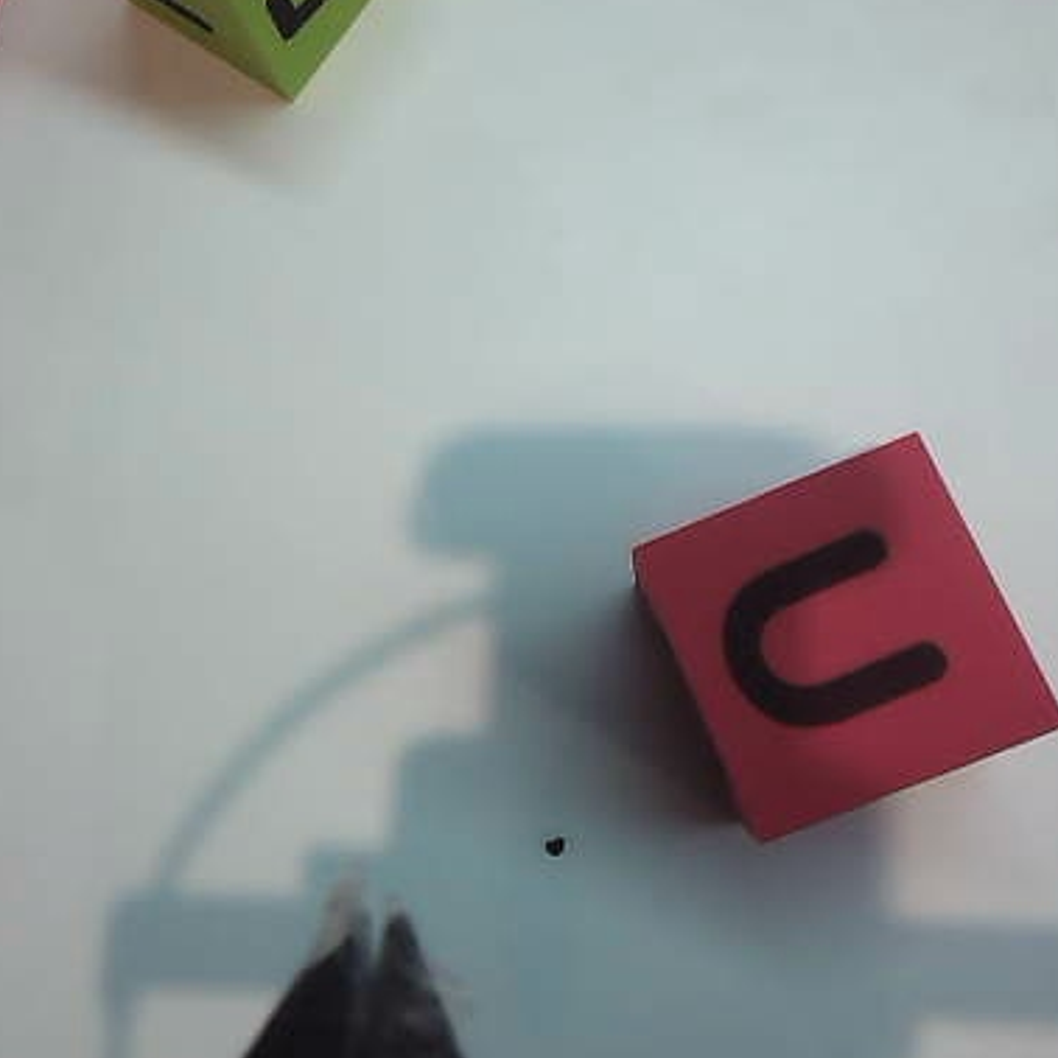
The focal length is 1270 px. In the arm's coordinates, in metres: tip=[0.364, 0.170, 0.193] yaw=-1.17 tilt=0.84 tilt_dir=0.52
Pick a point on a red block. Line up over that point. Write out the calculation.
Red block: at (849, 647)
Where the gripper would land: (550, 868)
Offset right in the image: about 0.050 m
Offset up in the image: about 0.036 m
Image right, in the arm's axes = (cos(yaw), sin(yaw)) = (cos(-1.17), sin(-1.17)) = (0.390, -0.921)
Image up, in the arm's axes = (-sin(yaw), cos(yaw)) = (0.921, 0.390)
Move = offset right * image right + offset up * image up = 0.050 * (0.390, -0.921) + 0.036 * (0.921, 0.390) = (0.053, -0.032) m
Goal = tip + move = (0.364, 0.170) + (0.053, -0.032) = (0.417, 0.138) m
Distance to move = sqrt(0.053^2 + (-0.032)^2) = 0.062 m
Already lined up (within 0.02 m)? 0.062 >= 0.02, so no
